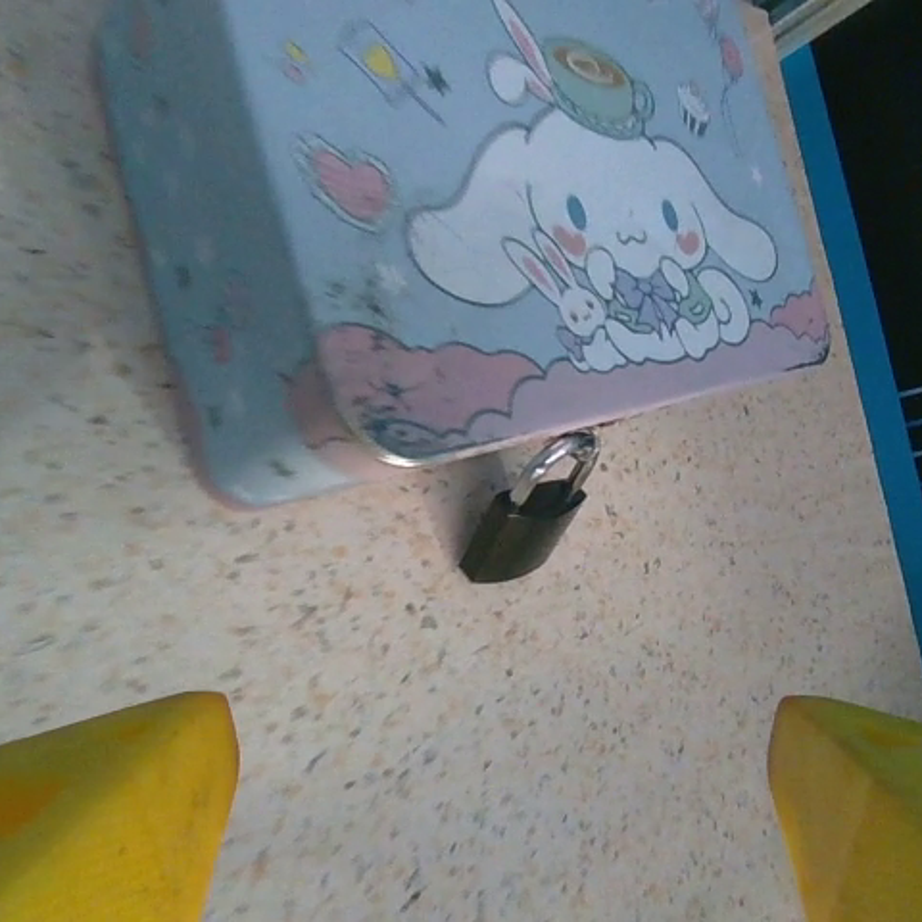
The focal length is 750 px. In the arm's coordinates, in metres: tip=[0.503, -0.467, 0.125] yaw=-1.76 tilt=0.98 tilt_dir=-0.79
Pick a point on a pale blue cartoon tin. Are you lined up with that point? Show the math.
Pale blue cartoon tin: at (511, 212)
Where the gripper would land if lowered straight down: (211, 707)
Offset right in the picture ≈ 0.022 m
Offset up in the picture ≈ 0.098 m
Picture right, in the arm's axes = (cos(yaw), sin(yaw)) = (cos(-1.76), sin(-1.76)) = (-0.188, -0.982)
Picture up, in the arm's axes = (-sin(yaw), cos(yaw)) = (0.982, -0.188)
Move = offset right * picture right + offset up * picture up = 0.022 * (-0.188, -0.982) + 0.098 * (0.982, -0.188) = (0.092, -0.040) m
New position = tip + move = (0.503, -0.467) + (0.092, -0.040) = (0.595, -0.507) m
Length of the move = sqrt(0.092^2 + (-0.040)^2) = 0.100 m
Lined up (within 0.02 m)? 0.100 >= 0.02, so no
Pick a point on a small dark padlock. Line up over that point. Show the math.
Small dark padlock: at (525, 525)
Where the gripper would land if lowered straight down: (211, 707)
Offset right in the picture ≈ 0.070 m
Offset up in the picture ≈ 0.047 m
Picture right, in the arm's axes = (cos(yaw), sin(yaw)) = (cos(-1.76), sin(-1.76)) = (-0.188, -0.982)
Picture up, in the arm's axes = (-sin(yaw), cos(yaw)) = (0.982, -0.188)
Move = offset right * picture right + offset up * picture up = 0.070 * (-0.188, -0.982) + 0.047 * (0.982, -0.188) = (0.033, -0.078) m
New position = tip + move = (0.503, -0.467) + (0.033, -0.078) = (0.536, -0.545) m
Length of the move = sqrt(0.033^2 + (-0.078)^2) = 0.085 m
Lined up already (within 0.02 m)? 0.085 >= 0.02, so no
